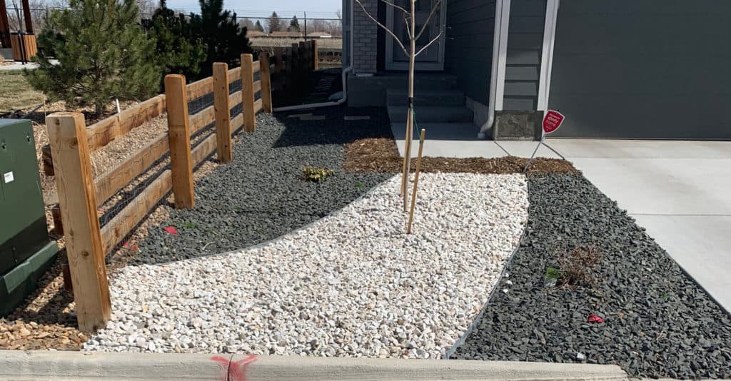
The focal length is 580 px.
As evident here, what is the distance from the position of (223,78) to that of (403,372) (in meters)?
4.69

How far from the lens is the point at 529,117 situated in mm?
7887

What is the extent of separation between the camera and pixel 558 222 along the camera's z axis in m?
4.70

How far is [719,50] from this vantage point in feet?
25.3

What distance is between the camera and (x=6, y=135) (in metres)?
3.38

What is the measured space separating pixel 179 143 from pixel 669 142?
6.48 metres

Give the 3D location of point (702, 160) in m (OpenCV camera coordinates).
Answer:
(4.02, -0.35, 6.89)

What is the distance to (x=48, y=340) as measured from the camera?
10.2 feet

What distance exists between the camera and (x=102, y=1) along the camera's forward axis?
8.94m

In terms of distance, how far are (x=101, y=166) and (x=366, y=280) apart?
4834 mm

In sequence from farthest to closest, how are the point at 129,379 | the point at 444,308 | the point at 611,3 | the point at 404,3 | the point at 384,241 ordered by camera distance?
1. the point at 404,3
2. the point at 611,3
3. the point at 384,241
4. the point at 444,308
5. the point at 129,379

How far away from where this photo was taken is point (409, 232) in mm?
4492

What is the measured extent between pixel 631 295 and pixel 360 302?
165 centimetres

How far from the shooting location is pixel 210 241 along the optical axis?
14.7ft

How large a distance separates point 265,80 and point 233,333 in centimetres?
748

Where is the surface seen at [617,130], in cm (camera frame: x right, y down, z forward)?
(351, -84, 806)

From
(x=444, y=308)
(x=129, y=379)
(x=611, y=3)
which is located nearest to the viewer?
(x=129, y=379)

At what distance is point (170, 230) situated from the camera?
4660 mm

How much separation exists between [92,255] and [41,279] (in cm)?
99

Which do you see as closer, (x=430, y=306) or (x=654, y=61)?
(x=430, y=306)

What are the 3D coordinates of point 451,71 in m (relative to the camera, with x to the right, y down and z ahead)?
(1.63, -2.25, 10.94)

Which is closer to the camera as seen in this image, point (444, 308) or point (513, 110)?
point (444, 308)
